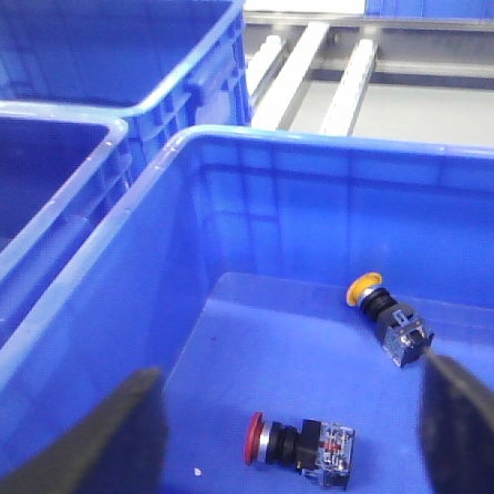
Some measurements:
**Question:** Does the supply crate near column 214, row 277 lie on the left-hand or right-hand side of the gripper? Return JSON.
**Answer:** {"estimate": "left"}

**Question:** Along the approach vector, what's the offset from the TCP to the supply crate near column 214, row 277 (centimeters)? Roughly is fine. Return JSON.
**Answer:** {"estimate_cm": 39}

